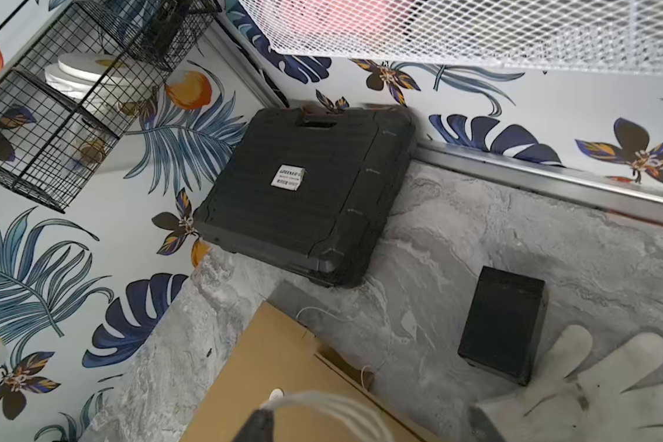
1. If grasping right here misses the white glove, was the gripper too far to the left or right in the camera view?
Left.
2. In photo terms, if a rope tied to the white glove is pulled rightwards, does the white glove move toward the centre or away from the centre?
Away from the centre.
3. Suppose the small black box at pixel column 508, row 305 gets bumped leftward in the photo. Does that move it toward the centre?
Yes.
